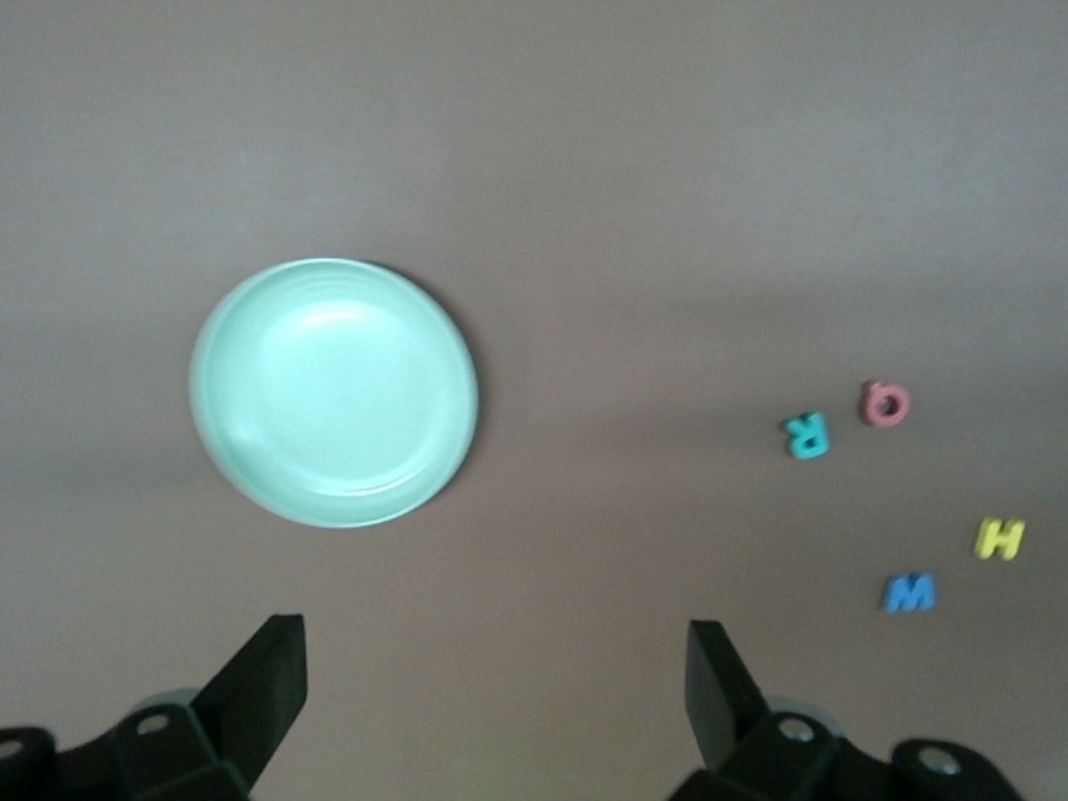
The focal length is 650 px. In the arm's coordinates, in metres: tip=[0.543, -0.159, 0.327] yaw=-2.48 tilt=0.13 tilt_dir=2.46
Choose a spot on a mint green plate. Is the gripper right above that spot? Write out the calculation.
Mint green plate: pixel (336, 391)
Spot straight below the gripper: (512, 397)
Offset right in the picture: about -0.132 m
Offset up in the picture: about 0.010 m
Picture right, in the arm's axes = (cos(yaw), sin(yaw)) = (cos(-2.48), sin(-2.48)) = (-0.789, -0.614)
Picture up, in the arm's axes = (-sin(yaw), cos(yaw)) = (0.614, -0.789)
Move = offset right * picture right + offset up * picture up = -0.132 * (-0.789, -0.614) + 0.010 * (0.614, -0.789) = (0.110, 0.073) m
Target = tip + move = (0.543, -0.159) + (0.110, 0.073) = (0.653, -0.086) m
Length of the move = sqrt(0.110^2 + 0.073^2) = 0.132 m
Lined up (within 0.02 m)? 0.132 >= 0.02, so no
